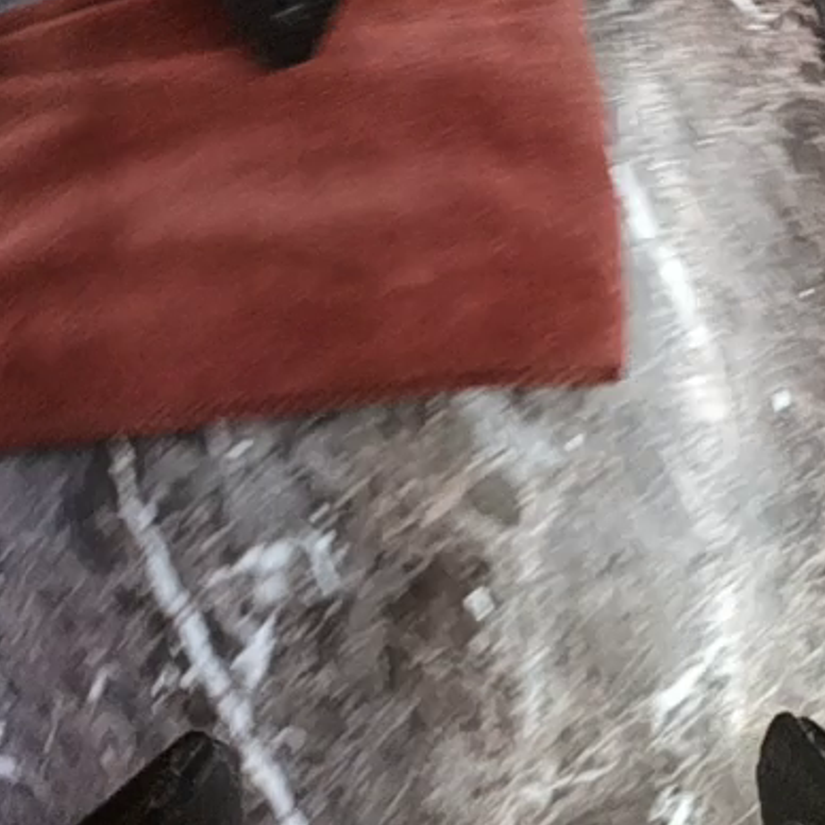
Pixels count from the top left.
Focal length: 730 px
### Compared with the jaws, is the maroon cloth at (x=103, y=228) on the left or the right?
Left.

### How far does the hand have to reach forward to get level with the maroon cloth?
12.2 cm.

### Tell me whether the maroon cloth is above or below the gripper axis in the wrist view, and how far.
5.3 cm up.

